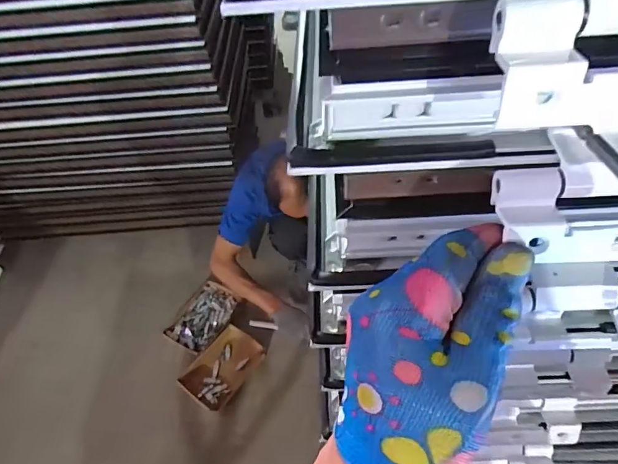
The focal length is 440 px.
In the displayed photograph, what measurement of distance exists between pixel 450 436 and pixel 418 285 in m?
0.06

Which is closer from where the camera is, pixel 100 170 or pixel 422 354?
pixel 422 354

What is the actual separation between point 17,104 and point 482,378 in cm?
216.6

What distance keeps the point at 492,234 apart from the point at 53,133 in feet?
7.43

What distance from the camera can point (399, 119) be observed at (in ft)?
0.72

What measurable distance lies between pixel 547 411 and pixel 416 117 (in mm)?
276

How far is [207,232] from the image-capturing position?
203.7 cm

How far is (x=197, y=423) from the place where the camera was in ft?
4.75

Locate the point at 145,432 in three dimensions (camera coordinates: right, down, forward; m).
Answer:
(-0.539, 0.659, 1.459)

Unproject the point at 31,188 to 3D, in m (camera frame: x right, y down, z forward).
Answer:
(-1.213, -0.190, 1.936)

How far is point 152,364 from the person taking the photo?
59.22 inches

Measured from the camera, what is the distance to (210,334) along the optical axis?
5.302 ft

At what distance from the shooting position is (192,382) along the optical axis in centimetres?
147.3

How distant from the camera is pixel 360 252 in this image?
0.870 feet

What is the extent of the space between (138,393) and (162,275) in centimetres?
59.4

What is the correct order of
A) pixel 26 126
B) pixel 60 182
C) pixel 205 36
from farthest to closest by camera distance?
pixel 60 182
pixel 26 126
pixel 205 36

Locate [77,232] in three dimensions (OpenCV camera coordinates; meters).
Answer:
(-1.197, 0.003, 2.292)

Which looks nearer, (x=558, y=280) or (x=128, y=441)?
(x=558, y=280)

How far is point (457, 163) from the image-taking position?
20.9 cm

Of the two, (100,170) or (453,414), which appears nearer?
(453,414)

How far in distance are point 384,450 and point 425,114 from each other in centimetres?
15.6

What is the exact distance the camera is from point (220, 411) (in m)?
1.48

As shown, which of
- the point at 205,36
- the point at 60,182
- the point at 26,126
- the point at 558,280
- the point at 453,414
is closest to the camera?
the point at 453,414
